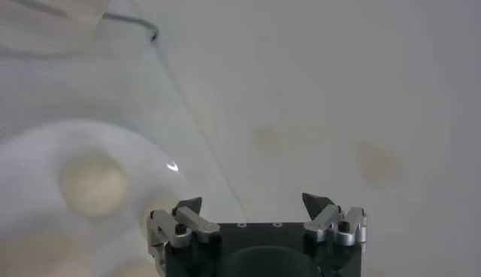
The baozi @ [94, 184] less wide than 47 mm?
Nope.
